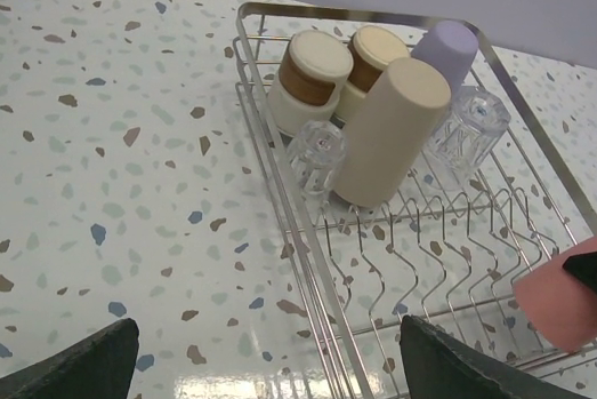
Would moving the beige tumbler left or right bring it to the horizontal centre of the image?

left

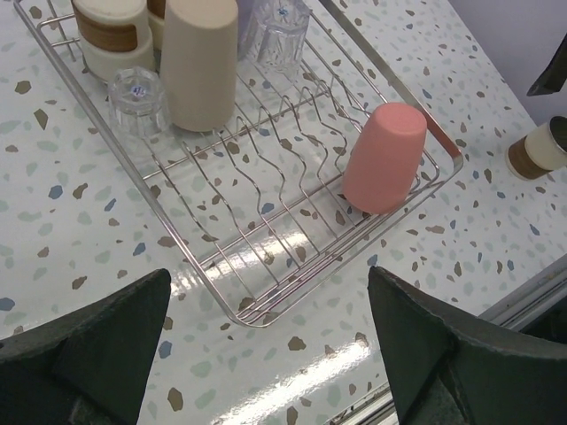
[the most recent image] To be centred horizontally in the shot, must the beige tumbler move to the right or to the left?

right

